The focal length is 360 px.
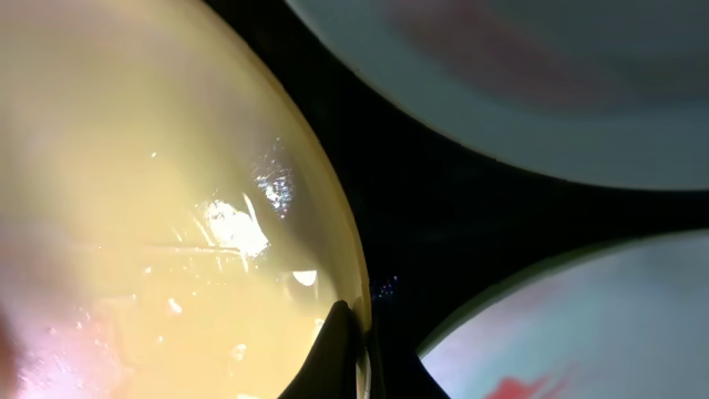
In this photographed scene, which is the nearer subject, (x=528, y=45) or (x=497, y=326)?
(x=528, y=45)

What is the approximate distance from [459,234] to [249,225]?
52mm

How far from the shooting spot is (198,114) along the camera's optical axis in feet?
0.256

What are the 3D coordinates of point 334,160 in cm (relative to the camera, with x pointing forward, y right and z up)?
(8.6, -0.4, 0.9)

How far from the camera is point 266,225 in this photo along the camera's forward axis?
0.086 meters

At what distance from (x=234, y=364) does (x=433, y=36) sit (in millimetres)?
100

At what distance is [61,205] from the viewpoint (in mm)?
88

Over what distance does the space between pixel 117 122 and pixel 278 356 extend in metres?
0.073

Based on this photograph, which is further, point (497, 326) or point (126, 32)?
point (497, 326)

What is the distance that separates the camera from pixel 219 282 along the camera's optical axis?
9.3cm

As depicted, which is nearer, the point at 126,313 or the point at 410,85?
the point at 410,85

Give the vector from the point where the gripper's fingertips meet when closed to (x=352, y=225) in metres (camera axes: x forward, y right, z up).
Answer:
(-0.008, 0.001, 0.028)

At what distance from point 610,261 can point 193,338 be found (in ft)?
0.371

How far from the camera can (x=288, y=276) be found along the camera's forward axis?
0.301 feet

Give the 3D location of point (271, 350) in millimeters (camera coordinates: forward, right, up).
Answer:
(102, -23, -43)

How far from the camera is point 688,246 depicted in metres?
0.089

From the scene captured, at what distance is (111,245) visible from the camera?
91 mm

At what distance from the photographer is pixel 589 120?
73 mm

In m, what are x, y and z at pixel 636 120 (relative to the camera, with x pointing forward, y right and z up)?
(0.073, 0.058, 0.016)

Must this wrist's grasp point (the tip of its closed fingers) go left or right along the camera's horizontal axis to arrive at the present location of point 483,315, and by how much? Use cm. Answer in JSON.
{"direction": "right", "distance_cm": 3.5}

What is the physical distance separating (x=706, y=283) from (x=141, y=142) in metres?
0.144

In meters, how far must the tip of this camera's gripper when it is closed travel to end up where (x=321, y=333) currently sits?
0.022

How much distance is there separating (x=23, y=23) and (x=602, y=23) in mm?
117

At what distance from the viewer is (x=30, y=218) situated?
0.089m
